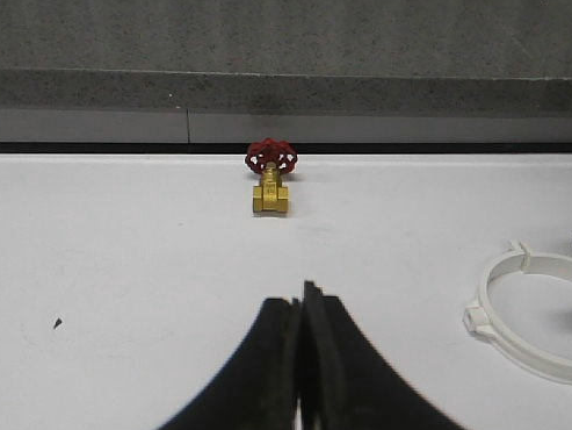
The surface at (482, 396) lies at roughly 40 cm from the camera.
Between the surface at (252, 165) and the surface at (23, 263), the one more in the foreground is the surface at (23, 263).
The distance separating the surface at (482, 396) and the surface at (171, 257) is roughly 27 cm.
